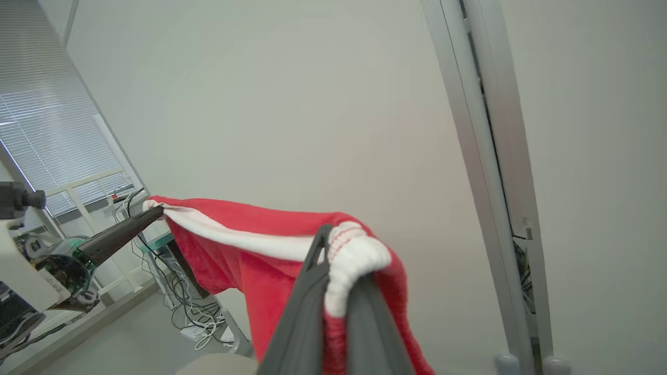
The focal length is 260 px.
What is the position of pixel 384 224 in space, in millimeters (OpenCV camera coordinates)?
(89, 28, 451)

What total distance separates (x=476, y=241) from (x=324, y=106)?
1.028 ft

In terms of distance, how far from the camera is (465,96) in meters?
0.307

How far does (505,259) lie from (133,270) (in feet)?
8.311

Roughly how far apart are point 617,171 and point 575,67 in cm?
11.8

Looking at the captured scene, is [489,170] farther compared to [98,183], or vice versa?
[98,183]

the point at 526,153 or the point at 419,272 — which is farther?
the point at 419,272

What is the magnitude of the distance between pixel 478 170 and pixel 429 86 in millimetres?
125

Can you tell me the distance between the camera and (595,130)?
256mm

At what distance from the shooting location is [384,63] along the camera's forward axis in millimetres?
343

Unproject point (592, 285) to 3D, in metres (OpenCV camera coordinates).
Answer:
(0.332, 0.099, 0.316)

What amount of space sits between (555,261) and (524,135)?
0.174m

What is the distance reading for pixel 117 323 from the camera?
1870 mm

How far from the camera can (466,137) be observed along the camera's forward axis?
0.325 meters

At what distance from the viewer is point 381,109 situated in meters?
0.371

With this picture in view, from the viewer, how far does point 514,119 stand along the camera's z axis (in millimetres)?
292

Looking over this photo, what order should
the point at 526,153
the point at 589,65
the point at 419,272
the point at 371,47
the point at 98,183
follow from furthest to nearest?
the point at 98,183, the point at 419,272, the point at 371,47, the point at 526,153, the point at 589,65

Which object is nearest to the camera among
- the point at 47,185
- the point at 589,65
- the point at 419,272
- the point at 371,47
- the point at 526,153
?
the point at 589,65

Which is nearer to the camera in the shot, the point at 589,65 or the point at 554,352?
the point at 589,65

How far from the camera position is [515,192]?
32.1 cm

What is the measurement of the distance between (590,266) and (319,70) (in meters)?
0.456

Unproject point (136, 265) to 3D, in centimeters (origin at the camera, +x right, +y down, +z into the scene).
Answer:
(-159.5, 45.8, 203.7)

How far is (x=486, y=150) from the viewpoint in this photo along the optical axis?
1.042 feet
